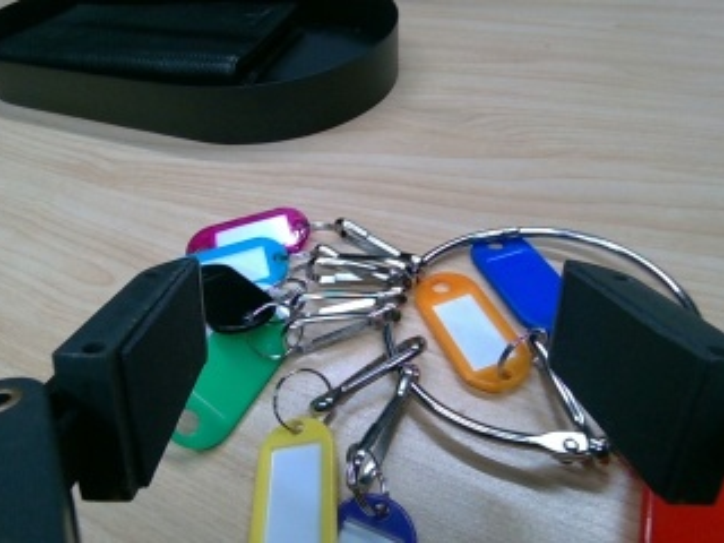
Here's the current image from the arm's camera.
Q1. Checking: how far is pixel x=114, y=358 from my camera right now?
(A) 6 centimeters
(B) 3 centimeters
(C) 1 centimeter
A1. (A) 6 centimeters

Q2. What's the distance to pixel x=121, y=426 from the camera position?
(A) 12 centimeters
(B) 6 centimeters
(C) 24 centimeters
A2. (B) 6 centimeters

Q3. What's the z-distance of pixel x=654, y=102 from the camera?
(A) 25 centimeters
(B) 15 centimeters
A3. (A) 25 centimeters

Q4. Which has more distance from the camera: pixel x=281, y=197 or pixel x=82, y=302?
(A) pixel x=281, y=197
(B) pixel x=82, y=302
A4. (A) pixel x=281, y=197

